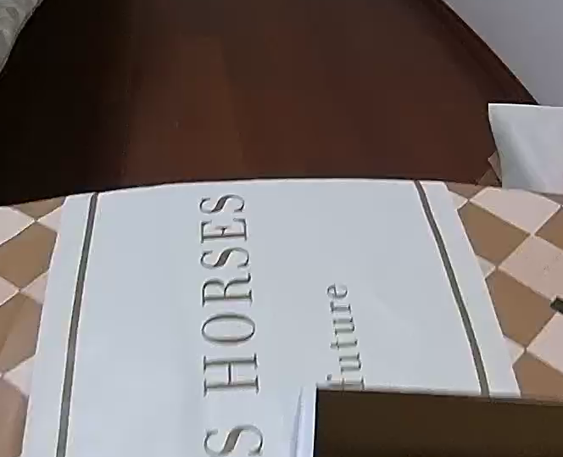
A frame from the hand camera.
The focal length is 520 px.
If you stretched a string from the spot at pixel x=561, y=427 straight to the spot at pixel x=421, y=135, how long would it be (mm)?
approx 1053 millimeters
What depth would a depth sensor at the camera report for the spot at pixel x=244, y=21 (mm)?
Close to 1569 millimeters.
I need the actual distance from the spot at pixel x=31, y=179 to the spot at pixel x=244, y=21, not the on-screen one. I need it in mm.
That's roughly 865 millimeters.
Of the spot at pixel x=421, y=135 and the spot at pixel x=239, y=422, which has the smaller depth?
Pretty sure it's the spot at pixel x=239, y=422.
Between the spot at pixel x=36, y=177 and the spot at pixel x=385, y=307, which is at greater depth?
That's the spot at pixel x=36, y=177.
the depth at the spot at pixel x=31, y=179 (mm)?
The depth is 1050 millimeters.
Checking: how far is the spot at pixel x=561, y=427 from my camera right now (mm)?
Roughly 203 millimeters.
